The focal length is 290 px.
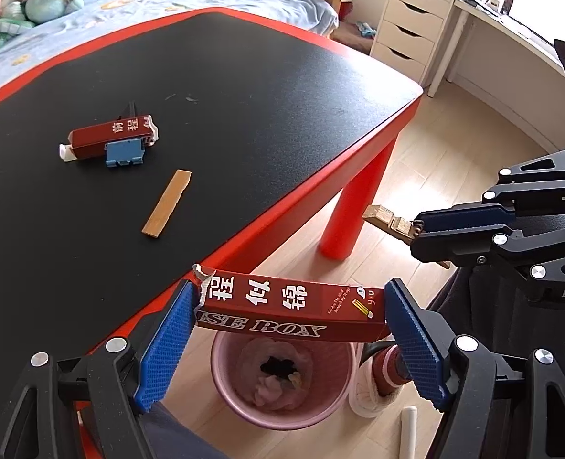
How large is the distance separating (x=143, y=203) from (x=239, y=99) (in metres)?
0.15

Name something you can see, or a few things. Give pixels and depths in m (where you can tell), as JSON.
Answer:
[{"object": "wooden strip", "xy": [165, 205], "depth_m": 0.192}, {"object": "clothespin", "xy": [385, 221], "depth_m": 0.154}, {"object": "pink waste bin", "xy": [240, 405]}, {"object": "long dark red box", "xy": [284, 309], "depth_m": 0.110}, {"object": "blue clip", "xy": [124, 153], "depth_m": 0.208}]

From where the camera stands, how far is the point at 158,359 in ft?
0.26

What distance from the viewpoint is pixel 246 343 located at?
1.822ft

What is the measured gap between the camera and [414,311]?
89 mm

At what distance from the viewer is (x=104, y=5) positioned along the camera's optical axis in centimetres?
78.2

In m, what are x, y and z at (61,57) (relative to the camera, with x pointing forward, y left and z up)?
(0.338, 0.392, 0.290)

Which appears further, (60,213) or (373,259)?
(373,259)

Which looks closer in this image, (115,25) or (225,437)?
(225,437)

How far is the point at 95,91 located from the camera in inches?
10.83

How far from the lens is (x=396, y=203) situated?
0.87 metres

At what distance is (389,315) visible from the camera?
0.352ft

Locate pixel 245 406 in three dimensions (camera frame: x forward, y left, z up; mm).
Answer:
(410, 61, -285)

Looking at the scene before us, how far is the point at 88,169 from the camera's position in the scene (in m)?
0.21

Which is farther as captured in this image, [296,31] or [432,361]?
[296,31]

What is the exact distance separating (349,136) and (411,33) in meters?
1.44

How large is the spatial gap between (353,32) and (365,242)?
1600 mm

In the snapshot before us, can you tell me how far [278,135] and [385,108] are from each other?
0.15 metres
